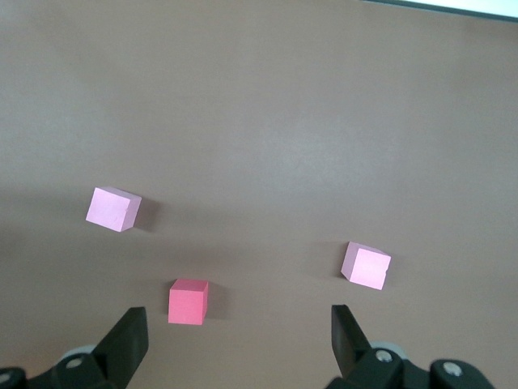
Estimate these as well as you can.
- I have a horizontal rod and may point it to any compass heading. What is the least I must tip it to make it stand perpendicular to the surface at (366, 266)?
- 88°
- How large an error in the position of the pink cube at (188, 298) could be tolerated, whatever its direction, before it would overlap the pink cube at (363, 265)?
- 0.25 m
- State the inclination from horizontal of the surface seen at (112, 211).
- 1°
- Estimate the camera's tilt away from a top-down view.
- 3°
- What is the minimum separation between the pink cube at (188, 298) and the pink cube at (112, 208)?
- 0.13 m
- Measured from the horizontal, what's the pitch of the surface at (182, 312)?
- 0°
